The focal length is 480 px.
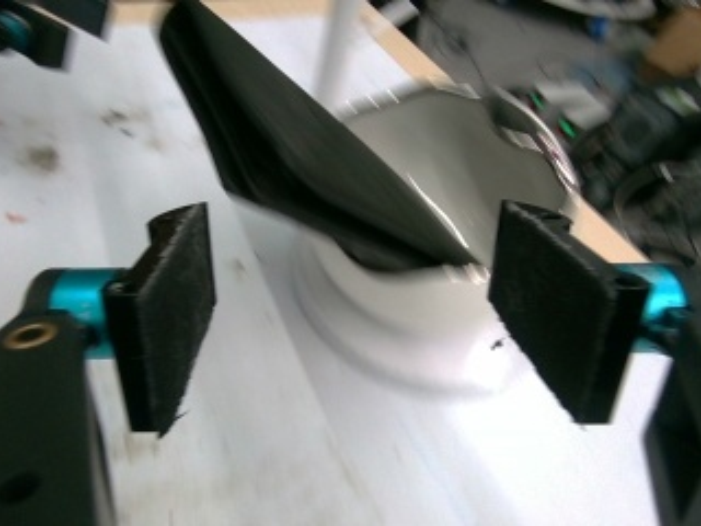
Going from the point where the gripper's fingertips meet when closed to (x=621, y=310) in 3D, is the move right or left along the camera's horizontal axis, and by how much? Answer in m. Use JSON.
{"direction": "right", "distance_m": 0.041}

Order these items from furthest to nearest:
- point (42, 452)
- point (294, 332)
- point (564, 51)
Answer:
1. point (564, 51)
2. point (294, 332)
3. point (42, 452)

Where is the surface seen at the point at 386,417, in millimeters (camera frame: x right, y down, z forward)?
(18, 80, 249)

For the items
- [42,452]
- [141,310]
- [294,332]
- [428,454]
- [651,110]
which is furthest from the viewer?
[651,110]

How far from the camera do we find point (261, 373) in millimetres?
248

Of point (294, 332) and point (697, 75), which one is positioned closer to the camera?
point (294, 332)

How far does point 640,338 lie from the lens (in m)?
0.081

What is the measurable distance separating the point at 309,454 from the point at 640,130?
1425 mm

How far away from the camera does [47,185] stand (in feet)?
0.962

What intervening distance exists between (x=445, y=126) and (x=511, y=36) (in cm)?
232.5

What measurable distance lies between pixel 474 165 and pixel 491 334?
9.7cm

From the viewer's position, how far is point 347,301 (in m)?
0.272

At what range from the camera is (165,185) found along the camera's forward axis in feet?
1.037

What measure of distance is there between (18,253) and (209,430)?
154mm

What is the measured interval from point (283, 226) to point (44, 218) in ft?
0.484

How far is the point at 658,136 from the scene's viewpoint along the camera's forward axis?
50.92 inches

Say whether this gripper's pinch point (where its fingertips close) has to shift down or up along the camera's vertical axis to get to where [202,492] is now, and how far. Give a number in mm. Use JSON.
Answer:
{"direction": "down", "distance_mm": 95}

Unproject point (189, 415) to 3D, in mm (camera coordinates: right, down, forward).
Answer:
(-78, 74, 226)

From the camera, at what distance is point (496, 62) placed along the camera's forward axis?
2.064 m

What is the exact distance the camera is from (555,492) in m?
0.246

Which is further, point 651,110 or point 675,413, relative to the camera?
point 651,110

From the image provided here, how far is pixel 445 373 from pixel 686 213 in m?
1.518

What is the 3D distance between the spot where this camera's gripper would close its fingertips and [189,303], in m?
0.040

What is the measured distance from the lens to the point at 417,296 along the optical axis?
0.724ft

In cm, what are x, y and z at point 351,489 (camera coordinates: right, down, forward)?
(0.0, 10.6, 22.3)

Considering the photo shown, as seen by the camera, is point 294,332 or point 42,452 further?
point 294,332

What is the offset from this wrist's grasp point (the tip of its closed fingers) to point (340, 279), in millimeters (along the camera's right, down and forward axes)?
(-6, 2, 122)
